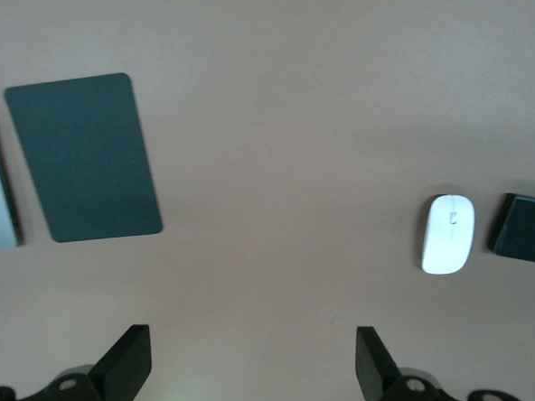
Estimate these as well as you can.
1. lateral delta fingertips to the phone
A) right by 33.9 cm B) left by 33.9 cm
A
2. Which way is the mouse from the hand, and how far along each of the hand's axes?
A) left by 23.2 cm; up by 1.0 cm; forward by 28.2 cm B) right by 23.2 cm; up by 1.0 cm; forward by 28.2 cm
B
3. Along the tool's pointing axis, how far past the tip is the phone?
A) 10.2 cm B) 29.1 cm C) 17.2 cm D) 6.0 cm
B
